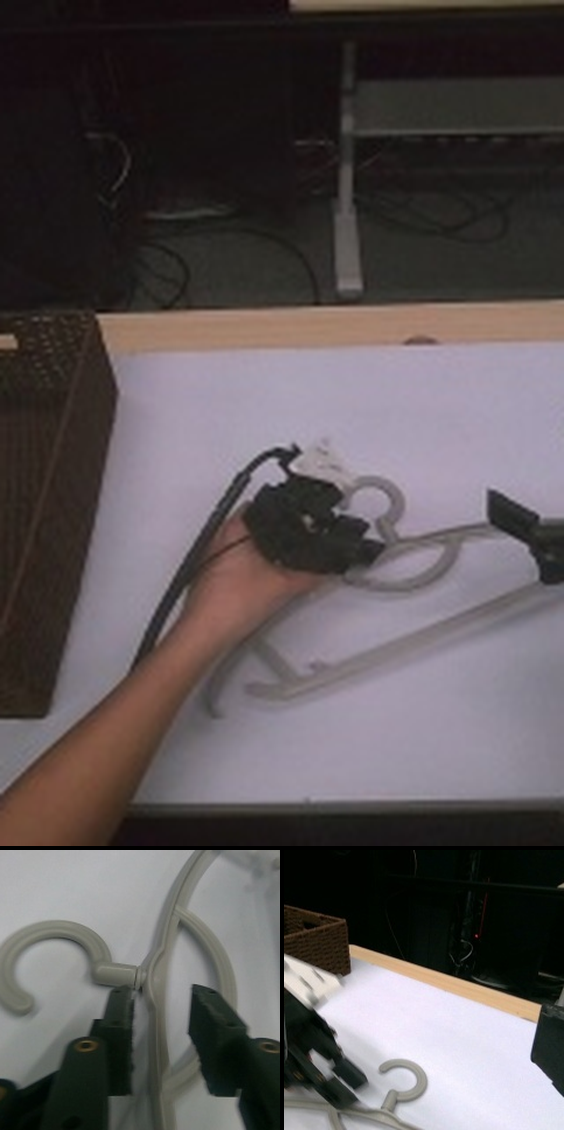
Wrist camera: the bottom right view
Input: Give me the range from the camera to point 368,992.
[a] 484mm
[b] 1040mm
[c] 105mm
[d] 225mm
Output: a
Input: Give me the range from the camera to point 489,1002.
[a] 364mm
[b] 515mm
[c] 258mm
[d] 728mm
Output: b
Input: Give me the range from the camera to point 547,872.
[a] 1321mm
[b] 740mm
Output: a
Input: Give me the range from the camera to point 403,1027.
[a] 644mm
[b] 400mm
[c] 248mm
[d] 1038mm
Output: b
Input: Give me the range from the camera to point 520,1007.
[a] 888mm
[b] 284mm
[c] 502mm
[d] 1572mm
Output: c
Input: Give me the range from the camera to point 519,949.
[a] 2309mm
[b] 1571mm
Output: b
